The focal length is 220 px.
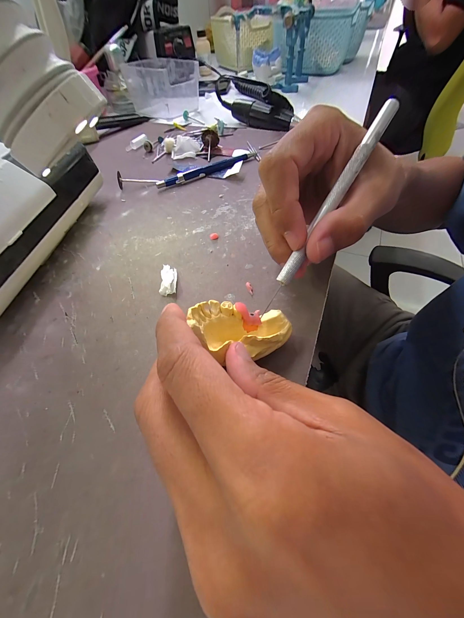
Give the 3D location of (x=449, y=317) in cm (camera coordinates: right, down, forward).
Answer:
(27.1, 1.1, 27.9)

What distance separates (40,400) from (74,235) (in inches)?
6.29

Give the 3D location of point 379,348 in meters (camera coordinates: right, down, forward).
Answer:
(0.264, 0.070, 0.399)

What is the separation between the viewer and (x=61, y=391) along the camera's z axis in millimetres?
136

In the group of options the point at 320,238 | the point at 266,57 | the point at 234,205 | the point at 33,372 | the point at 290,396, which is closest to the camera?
the point at 290,396

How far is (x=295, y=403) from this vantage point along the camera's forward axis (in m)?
0.089

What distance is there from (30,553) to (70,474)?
29mm

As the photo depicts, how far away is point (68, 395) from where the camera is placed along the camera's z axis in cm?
13.5

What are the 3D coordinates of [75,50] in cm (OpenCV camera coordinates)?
(-26.1, -43.0, 37.1)

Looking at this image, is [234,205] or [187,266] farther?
[234,205]

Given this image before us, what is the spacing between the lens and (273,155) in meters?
0.110

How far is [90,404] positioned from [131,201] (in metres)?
0.216

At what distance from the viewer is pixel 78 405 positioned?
0.131 meters

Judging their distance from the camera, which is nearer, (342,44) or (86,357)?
(86,357)

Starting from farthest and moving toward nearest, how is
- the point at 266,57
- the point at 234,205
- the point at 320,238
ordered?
the point at 266,57 > the point at 234,205 > the point at 320,238

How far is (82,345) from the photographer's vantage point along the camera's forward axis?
153mm

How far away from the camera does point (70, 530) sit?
0.101 m

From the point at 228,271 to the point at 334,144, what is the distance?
4.09 inches

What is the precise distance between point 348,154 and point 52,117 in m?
0.157

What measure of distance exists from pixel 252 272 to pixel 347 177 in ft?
0.283

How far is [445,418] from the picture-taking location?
248 mm

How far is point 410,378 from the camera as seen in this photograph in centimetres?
32.3

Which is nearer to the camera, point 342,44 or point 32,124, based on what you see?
point 32,124
